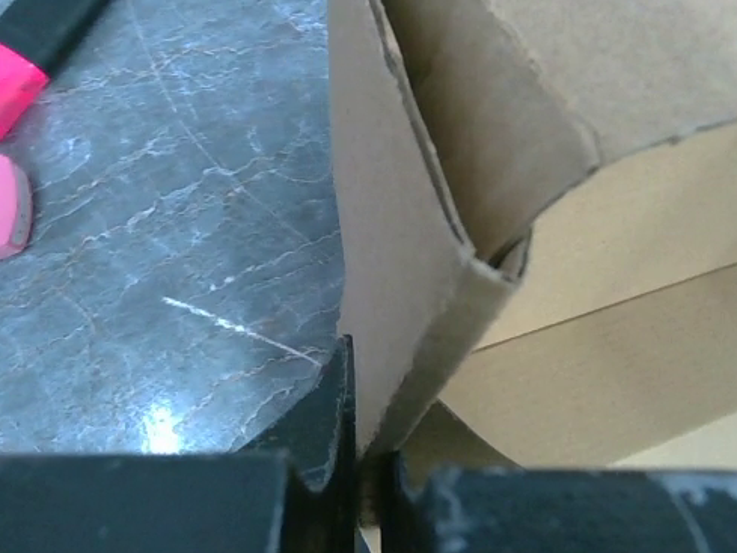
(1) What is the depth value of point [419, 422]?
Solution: Roughly 0.089 metres.
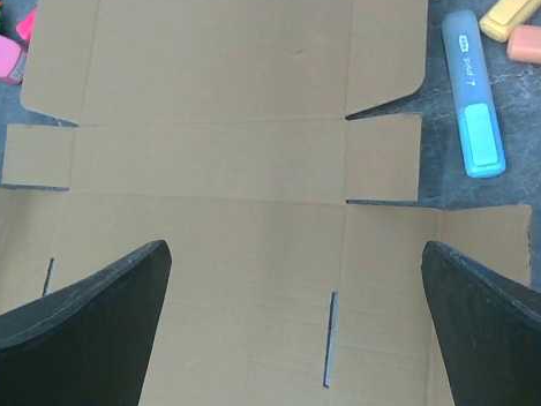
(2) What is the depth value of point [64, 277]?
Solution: Roughly 0.393 metres.
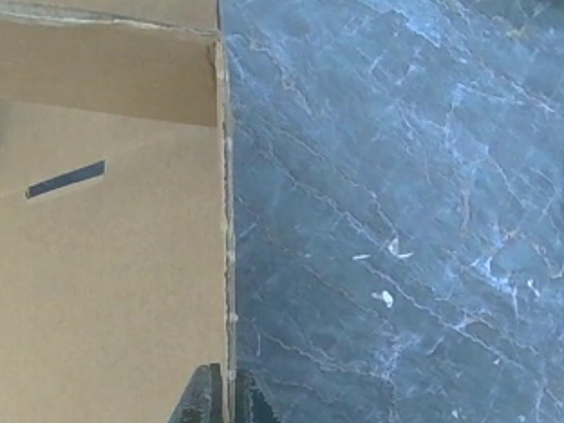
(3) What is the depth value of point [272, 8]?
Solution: Roughly 0.350 metres.
